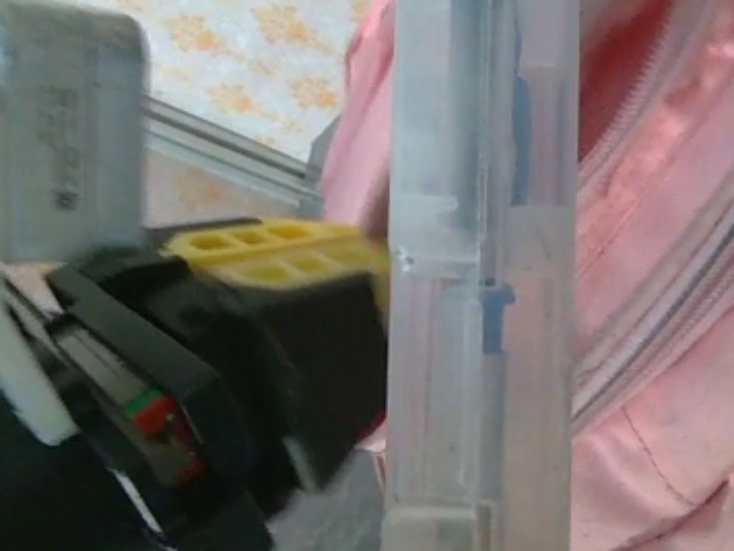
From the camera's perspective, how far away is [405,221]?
73 mm

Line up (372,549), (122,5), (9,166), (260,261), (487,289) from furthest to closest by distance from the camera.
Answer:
(122,5)
(372,549)
(260,261)
(9,166)
(487,289)

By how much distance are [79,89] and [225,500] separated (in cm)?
8.0

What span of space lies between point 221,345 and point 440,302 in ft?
0.38

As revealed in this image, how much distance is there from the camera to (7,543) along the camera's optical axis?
16.5 cm

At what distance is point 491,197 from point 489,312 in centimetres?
1.0

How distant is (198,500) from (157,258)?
60 mm

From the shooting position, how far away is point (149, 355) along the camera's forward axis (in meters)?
0.16

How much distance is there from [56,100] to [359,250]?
90 mm

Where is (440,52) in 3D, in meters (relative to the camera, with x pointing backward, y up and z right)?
(-0.074, 0.020, 0.007)

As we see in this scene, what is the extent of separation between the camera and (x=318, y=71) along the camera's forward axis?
80.7 centimetres

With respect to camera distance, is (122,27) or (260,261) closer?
(122,27)

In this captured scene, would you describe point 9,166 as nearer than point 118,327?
Yes

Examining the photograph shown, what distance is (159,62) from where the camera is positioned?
0.85m

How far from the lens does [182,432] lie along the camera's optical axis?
15.9 centimetres

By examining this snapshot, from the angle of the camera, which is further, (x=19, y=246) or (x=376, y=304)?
(x=376, y=304)

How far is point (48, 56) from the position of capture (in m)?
0.14

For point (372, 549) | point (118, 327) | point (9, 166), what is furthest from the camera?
point (372, 549)

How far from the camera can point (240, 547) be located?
0.17 meters

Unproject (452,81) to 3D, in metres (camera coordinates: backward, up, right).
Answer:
(-0.074, 0.017, 0.008)

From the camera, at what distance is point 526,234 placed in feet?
0.23

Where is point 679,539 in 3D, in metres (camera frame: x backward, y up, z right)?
(-0.184, -0.064, 0.076)

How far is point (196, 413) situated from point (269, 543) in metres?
0.04
